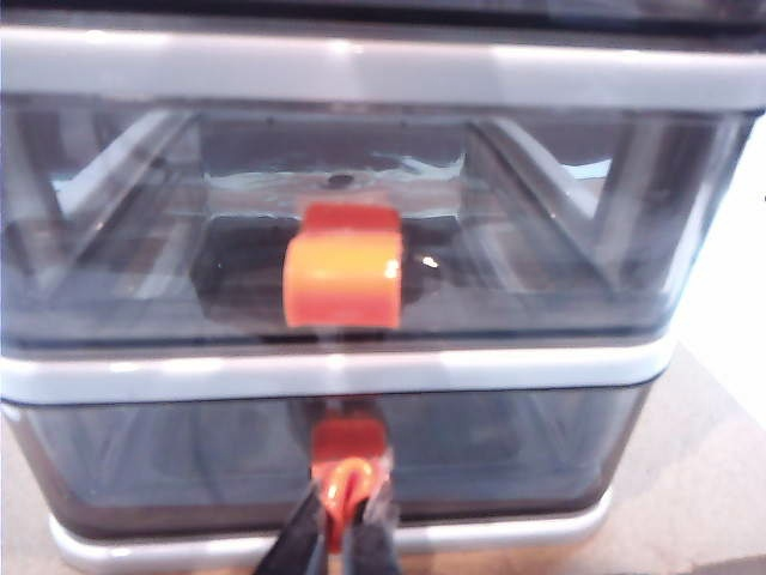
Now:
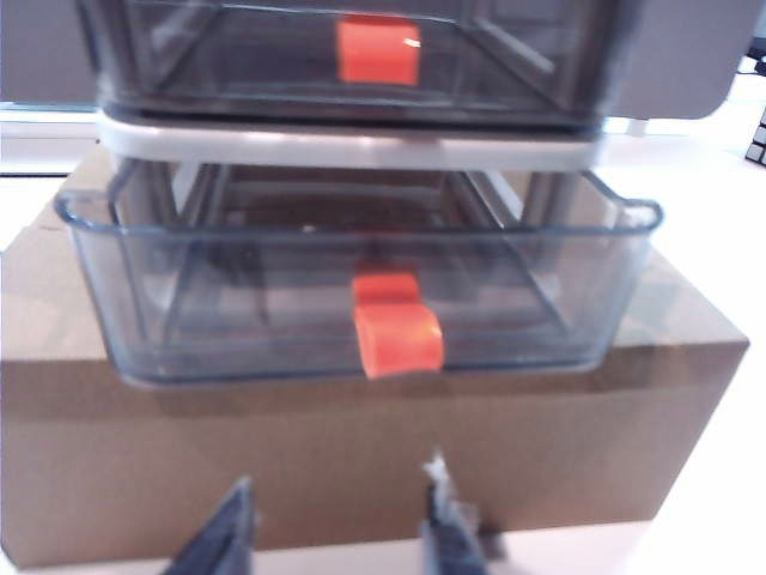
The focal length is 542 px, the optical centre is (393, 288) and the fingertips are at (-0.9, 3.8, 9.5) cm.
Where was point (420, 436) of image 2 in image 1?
out of view
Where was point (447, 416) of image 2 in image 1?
out of view
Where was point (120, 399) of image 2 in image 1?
out of view
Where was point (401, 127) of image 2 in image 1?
[386, 339]
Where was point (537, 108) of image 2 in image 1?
[575, 302]
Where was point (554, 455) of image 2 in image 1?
out of view
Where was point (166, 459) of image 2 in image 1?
out of view
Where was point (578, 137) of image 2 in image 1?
[633, 339]
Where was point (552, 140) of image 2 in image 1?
[594, 346]
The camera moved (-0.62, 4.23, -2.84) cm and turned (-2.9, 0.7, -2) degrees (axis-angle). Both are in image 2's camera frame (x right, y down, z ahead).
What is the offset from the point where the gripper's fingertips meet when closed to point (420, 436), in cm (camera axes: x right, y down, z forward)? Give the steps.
Match in image 1: out of view, so can't triangulate
Depth ~ 17.9 cm
Right of the camera = (x - centre x) * depth / focal length = (420 - 393) * 17.9 / 542 = 0.9 cm
Down from the camera = (y - centre y) * depth / focal length = (436 - 288) * 17.9 / 542 = 4.9 cm
Offset = (right, down, depth) - fingertips = (0.9, 4.9, 17.9) - (-0.9, 3.8, 9.5) = (1.8, 1.1, 8.4) cm
Is that point where the fingertips would close? no
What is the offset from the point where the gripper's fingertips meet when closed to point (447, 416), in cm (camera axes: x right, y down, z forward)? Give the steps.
Match in image 1: out of view, so can't triangulate
Depth ~ 17.6 cm
Right of the camera = (x - centre x) * depth / focal length = (447 - 393) * 17.6 / 542 = 1.8 cm
Down from the camera = (y - centre y) * depth / focal length = (416 - 288) * 17.6 / 542 = 4.2 cm
Offset = (right, down, depth) - fingertips = (1.8, 4.2, 17.6) - (-0.9, 3.8, 9.5) = (2.7, 0.4, 8.1) cm
Is that point where the fingertips would close? no
